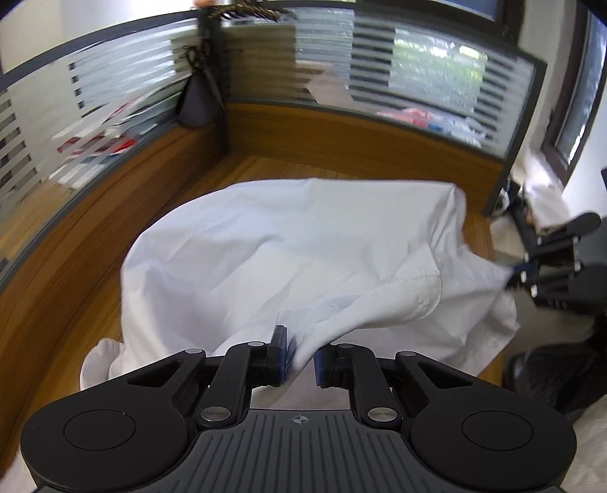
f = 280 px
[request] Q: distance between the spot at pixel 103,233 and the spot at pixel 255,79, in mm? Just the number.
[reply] 402
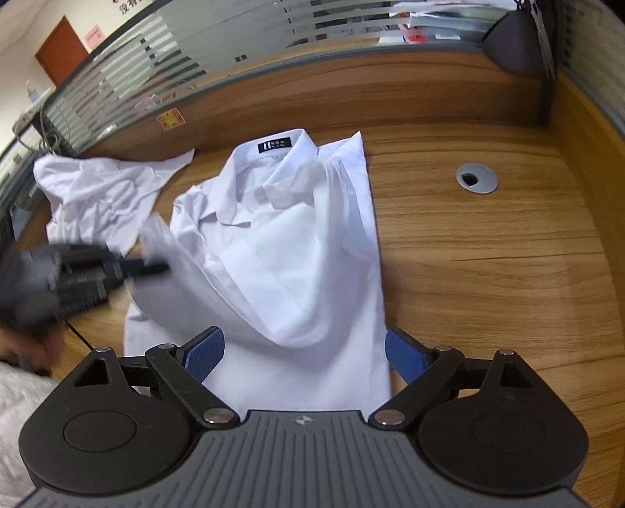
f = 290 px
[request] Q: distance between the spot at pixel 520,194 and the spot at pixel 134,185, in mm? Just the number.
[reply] 733
